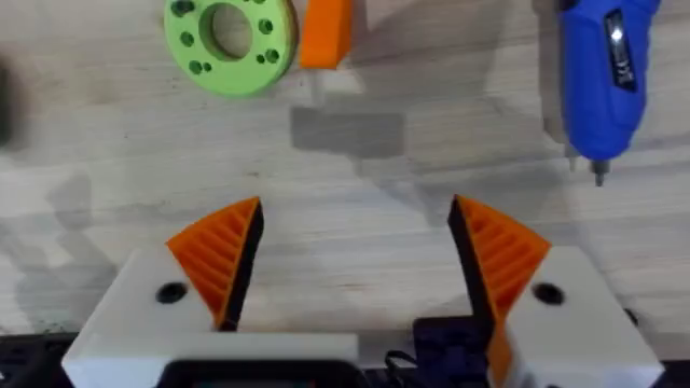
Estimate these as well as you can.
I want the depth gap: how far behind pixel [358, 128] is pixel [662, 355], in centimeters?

~6.8cm

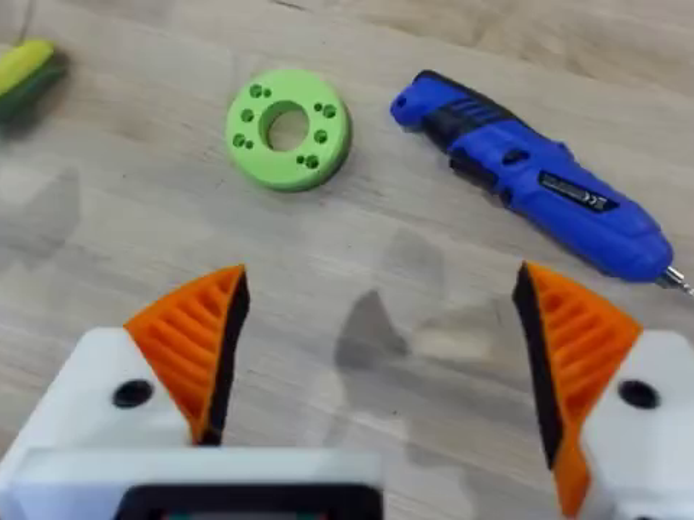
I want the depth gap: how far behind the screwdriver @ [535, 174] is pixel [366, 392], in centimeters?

~4.9cm

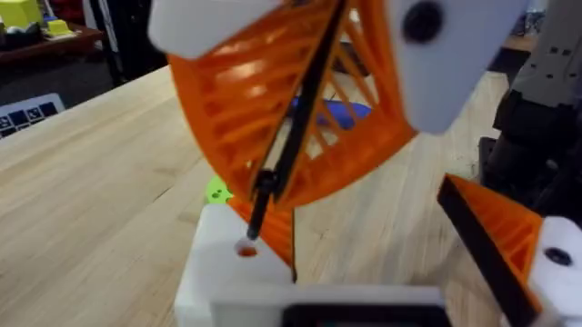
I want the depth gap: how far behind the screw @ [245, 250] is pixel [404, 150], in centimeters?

~39.0cm

